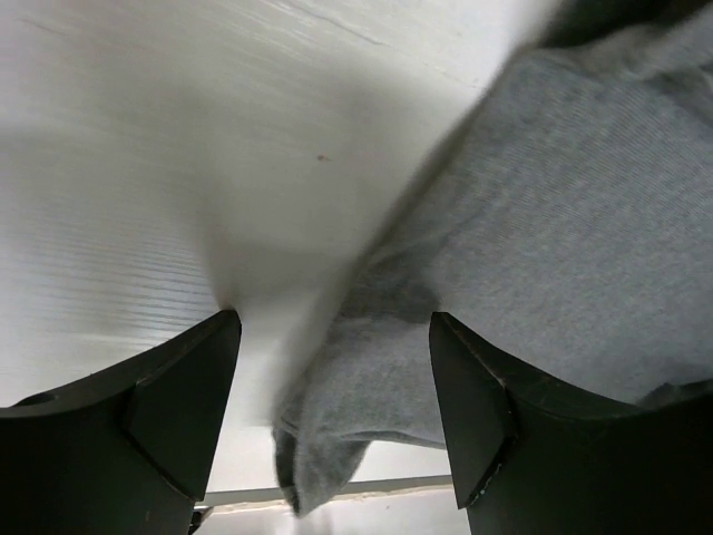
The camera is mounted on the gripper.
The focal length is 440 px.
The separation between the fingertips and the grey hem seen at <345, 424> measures 2.9 in.
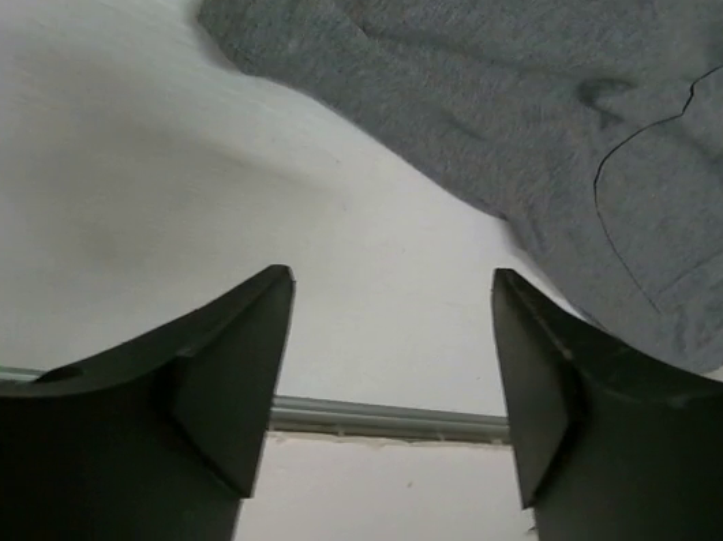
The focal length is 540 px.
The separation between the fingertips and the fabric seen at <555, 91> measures 6.9 in.
